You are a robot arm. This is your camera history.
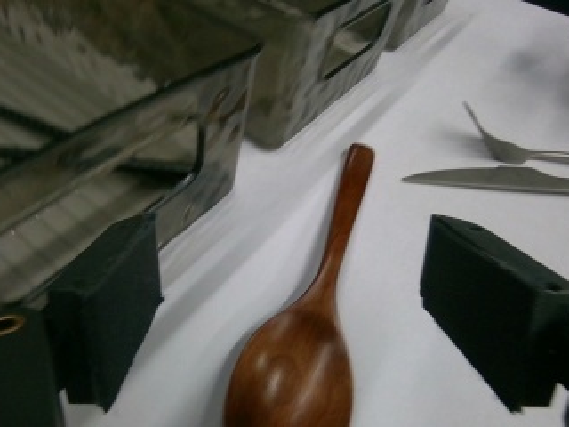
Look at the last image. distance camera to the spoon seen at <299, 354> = 5.3 inches
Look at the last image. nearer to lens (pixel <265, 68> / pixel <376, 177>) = pixel <265, 68>
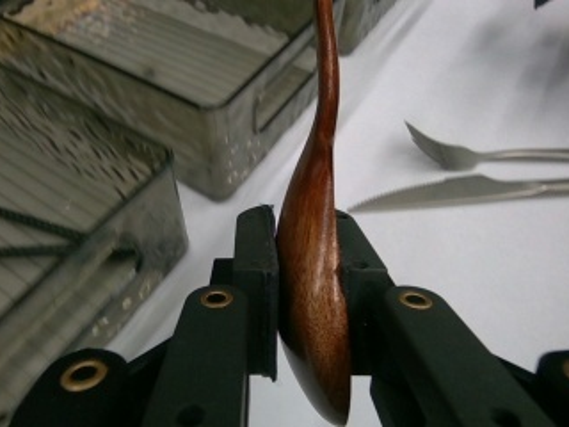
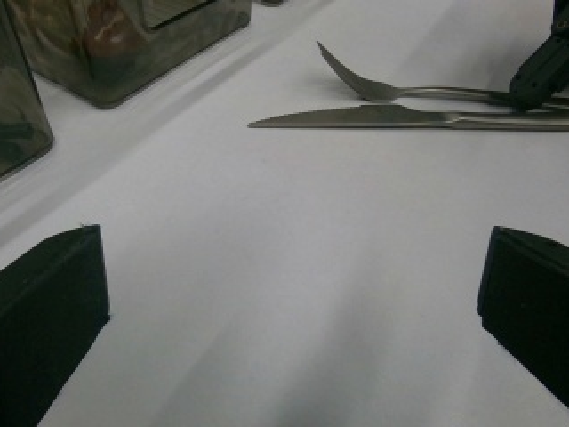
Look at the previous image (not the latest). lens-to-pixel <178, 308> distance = 8.0 inches
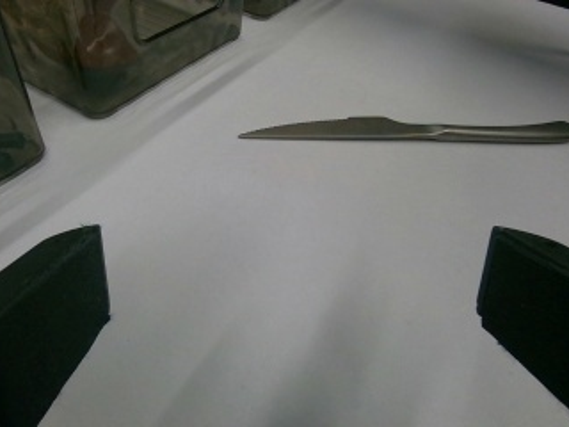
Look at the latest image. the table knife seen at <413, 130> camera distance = 9.8 inches
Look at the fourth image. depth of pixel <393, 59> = 12.5 inches
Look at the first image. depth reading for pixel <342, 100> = 10.8 inches
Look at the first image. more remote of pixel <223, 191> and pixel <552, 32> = pixel <552, 32>
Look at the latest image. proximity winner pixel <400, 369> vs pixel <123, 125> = pixel <400, 369>
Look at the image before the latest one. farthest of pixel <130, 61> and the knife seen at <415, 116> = the knife seen at <415, 116>
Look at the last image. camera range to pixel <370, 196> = 8.1 inches
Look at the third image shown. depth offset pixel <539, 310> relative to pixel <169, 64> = -6.1 inches
